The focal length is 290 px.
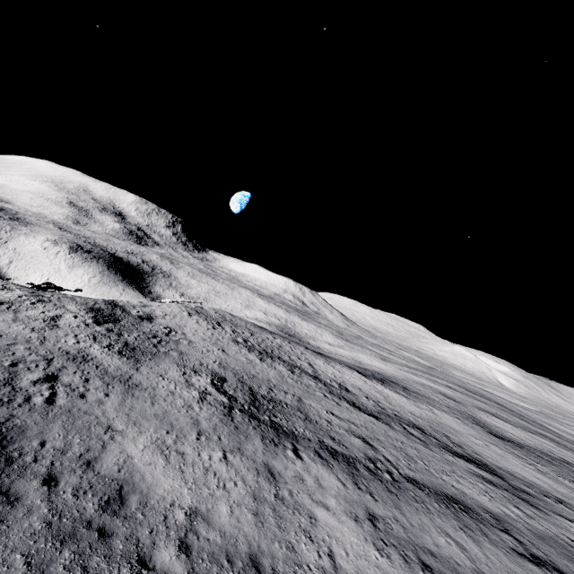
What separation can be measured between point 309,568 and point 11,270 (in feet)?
340

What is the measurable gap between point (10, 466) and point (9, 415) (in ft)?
9.12

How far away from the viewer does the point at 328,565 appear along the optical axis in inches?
337

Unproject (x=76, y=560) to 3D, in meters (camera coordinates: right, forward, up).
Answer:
(-4.55, 6.21, -5.93)

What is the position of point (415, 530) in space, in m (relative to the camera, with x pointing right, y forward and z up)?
(5.24, 11.70, -9.92)

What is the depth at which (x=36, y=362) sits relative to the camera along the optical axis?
46.6 feet

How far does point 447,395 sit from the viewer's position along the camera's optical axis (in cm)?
6588

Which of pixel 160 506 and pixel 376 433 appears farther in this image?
pixel 376 433

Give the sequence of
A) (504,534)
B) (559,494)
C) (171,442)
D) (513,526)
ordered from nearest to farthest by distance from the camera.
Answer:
(171,442) → (504,534) → (513,526) → (559,494)

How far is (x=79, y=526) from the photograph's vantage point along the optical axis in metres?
6.98

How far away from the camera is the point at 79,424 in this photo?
10711mm

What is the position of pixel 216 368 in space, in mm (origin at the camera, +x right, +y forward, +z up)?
(-5822, 23734, -6712)

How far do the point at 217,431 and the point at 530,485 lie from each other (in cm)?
2738

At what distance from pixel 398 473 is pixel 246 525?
11.1 meters

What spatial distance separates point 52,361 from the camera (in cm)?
1490

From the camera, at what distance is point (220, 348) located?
29.9m

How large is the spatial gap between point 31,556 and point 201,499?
4.36 m

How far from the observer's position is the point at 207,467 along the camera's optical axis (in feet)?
35.6

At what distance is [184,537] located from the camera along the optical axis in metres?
7.75

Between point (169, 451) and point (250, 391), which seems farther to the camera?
point (250, 391)

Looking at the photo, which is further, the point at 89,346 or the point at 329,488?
the point at 89,346

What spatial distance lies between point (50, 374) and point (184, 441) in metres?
7.47

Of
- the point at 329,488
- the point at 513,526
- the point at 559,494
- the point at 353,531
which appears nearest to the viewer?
the point at 353,531
